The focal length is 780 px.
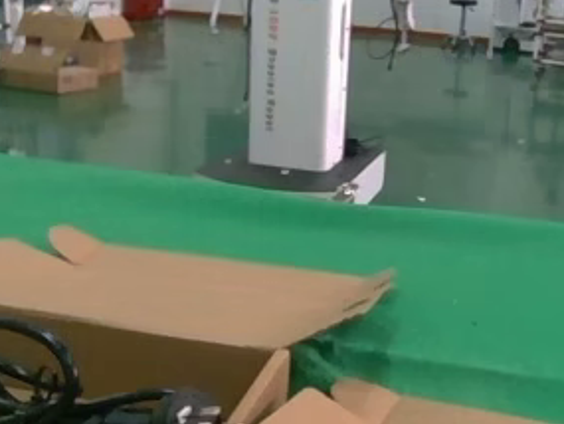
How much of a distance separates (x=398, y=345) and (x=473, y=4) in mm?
6095

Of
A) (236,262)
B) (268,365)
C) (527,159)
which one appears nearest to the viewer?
(268,365)

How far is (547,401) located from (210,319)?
22.8 cm

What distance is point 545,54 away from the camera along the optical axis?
5.811 m

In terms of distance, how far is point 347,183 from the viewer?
2642 millimetres

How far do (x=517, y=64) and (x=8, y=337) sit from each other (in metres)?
5.841

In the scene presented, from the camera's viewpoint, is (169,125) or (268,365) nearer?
(268,365)

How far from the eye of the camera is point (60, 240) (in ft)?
2.364

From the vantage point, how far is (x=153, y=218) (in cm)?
80.6

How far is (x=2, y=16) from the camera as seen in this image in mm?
5590

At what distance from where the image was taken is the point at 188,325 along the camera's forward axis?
510 millimetres

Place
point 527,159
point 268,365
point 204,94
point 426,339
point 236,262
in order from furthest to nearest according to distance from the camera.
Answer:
point 204,94
point 527,159
point 236,262
point 426,339
point 268,365

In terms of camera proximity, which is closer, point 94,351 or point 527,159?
point 94,351

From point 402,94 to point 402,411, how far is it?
4.675 m

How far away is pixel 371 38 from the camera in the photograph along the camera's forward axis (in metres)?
6.167

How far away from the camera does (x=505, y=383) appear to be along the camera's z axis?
0.505 meters

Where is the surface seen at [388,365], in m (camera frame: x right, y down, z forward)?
(0.074, 0.105, 0.532)

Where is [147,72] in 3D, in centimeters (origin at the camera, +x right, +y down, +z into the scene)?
(-88.4, -94.8, 544.5)

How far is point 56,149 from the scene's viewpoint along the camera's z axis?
389.1 cm

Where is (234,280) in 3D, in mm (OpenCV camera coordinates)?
(-36, 55, 652)

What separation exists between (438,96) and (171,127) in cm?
177.5

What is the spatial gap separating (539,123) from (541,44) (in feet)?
5.369

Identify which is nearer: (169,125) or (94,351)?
(94,351)
